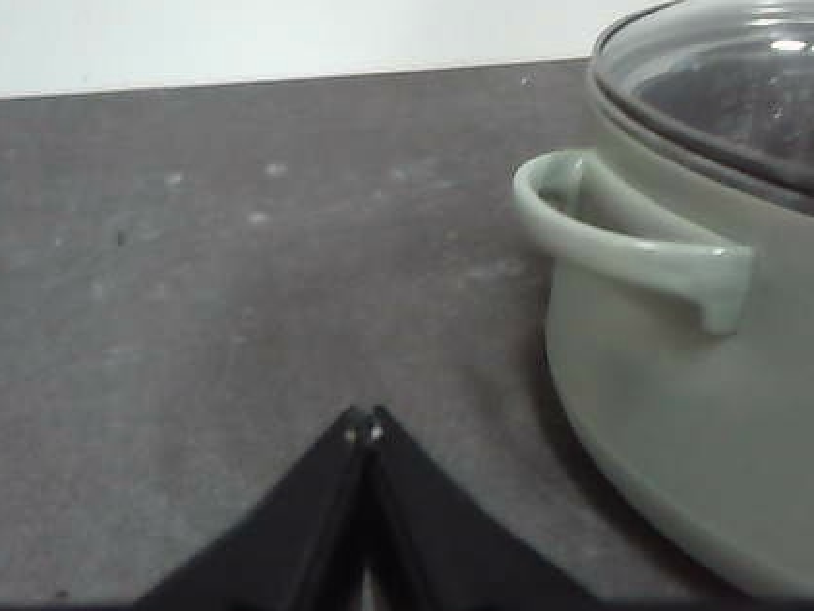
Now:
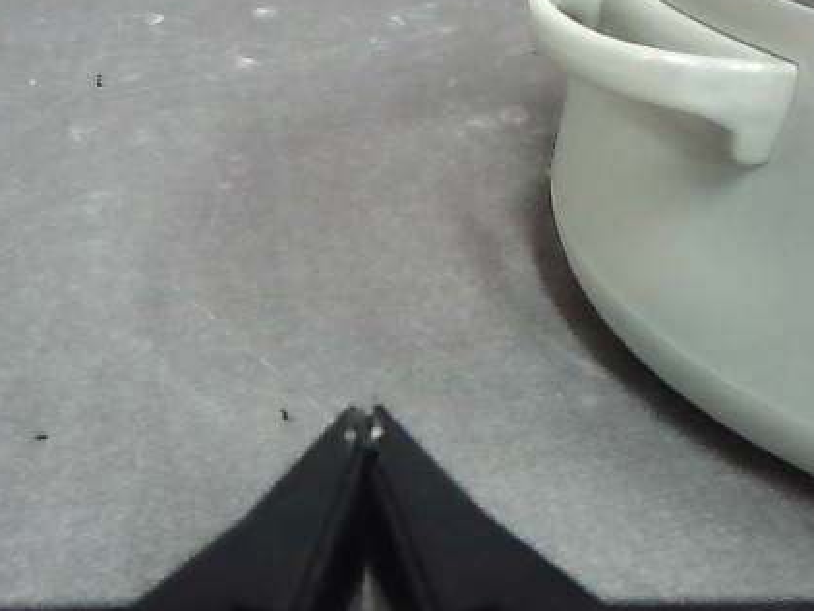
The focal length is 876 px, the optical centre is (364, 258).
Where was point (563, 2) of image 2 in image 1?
[544, 187]
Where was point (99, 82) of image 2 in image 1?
[120, 240]
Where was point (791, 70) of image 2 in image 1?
[749, 254]
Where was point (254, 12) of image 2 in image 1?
[265, 170]
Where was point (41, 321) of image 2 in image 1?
[63, 478]
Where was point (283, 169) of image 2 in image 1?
[293, 322]
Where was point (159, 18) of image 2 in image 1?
[177, 177]
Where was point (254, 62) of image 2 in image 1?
[265, 218]
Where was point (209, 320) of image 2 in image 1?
[223, 474]
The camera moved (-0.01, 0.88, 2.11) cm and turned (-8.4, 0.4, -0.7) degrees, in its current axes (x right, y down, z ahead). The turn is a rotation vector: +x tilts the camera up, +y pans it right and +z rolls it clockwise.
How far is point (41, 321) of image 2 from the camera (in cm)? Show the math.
Match in image 1: (63, 478)
Lens distortion: small
Without the rotation = (63, 478) rotated by (8.4, -0.4, 0.7) degrees = (62, 342)
Parallax in x = 62 - 41 = 21 px
Pixels from centre = 62 - 364 = -302 px
Depth = (focal length × move right - pixels from centre × move ahead) / parallax = (876 × (-0.01) - (-302) × 2.11) / 21 = (-8.76 - (-637.22)) / 21 = 628.46 / 21 = 29.9 cm
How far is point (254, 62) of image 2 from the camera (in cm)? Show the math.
Match in image 1: (265, 218)
Lens distortion: small
Without the rotation = (265, 218) rotated by (8.4, -0.4, 0.7) degrees = (258, 86)
Parallax in y = 86 - 62 = 24 px
Pixels from centre = 86 - 258 = -172 px
Depth = (focal length × move down - pixels from centre × move ahead) / parallax = (876 × 0.88 - (-172) × 2.11) / 24 = (770.88 - (-362.92)) / 24 = 1133.8 / 24 = 47.2 cm
